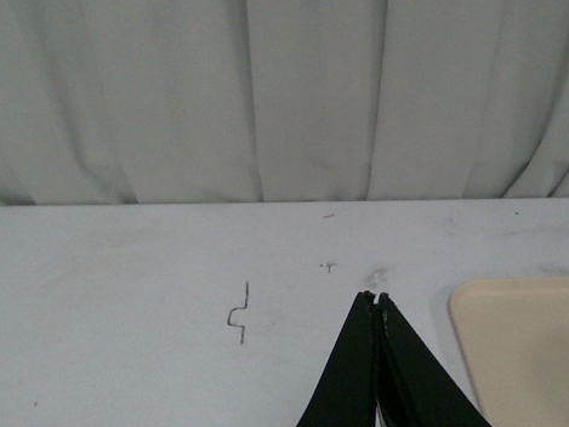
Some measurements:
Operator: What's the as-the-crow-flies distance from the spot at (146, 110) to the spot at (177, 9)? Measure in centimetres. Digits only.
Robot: 10.4
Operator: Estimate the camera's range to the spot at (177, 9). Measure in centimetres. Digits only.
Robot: 39.9
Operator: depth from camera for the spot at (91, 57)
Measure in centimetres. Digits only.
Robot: 43.8
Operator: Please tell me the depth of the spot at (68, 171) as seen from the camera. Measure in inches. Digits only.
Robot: 20.7
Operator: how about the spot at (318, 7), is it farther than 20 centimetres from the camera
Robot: Yes.
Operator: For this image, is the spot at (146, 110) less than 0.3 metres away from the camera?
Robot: No.
